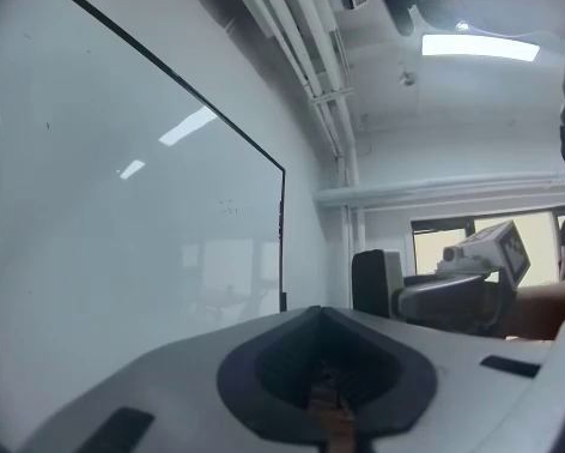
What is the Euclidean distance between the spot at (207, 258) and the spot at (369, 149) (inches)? About 97in.
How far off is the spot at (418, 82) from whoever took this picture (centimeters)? About 143cm.
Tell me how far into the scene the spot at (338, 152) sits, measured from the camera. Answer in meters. About 2.22m.
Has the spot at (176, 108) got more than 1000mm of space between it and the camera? Nope.
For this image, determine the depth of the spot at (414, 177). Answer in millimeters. About 1847mm.
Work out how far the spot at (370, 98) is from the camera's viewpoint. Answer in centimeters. About 189cm.
